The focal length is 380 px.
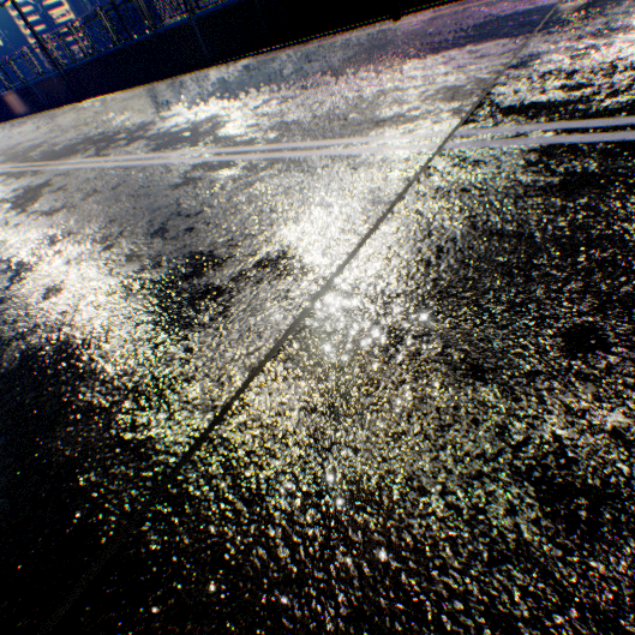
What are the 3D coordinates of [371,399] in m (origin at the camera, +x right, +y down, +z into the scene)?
(0.25, 0.37, 1.73)

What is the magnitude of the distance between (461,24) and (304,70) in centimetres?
306

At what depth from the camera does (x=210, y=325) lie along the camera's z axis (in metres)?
2.52

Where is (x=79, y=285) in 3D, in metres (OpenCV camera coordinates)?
(-2.18, -0.30, 3.62)

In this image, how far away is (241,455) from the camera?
5.68 ft

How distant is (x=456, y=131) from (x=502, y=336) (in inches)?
101

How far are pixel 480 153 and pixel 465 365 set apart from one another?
85.3 inches

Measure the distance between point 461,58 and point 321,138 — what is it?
8.03ft

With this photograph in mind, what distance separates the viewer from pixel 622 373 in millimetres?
1444

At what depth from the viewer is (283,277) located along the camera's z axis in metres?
2.65

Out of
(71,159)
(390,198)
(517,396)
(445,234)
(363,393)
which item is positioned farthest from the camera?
(71,159)

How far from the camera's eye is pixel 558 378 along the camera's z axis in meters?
1.51

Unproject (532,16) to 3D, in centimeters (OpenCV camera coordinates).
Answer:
(318, -445, 559)

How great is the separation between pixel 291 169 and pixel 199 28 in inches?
467

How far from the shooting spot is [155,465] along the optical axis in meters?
1.85

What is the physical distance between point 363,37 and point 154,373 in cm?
930

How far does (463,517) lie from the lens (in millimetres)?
1273

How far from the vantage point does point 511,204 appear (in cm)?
244

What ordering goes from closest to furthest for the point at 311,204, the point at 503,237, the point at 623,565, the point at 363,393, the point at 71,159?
1. the point at 623,565
2. the point at 363,393
3. the point at 503,237
4. the point at 311,204
5. the point at 71,159

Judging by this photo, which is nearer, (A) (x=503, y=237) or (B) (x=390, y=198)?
(A) (x=503, y=237)

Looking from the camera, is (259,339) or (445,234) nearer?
(259,339)

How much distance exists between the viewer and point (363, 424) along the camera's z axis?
1648 millimetres

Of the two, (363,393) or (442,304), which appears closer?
(363,393)
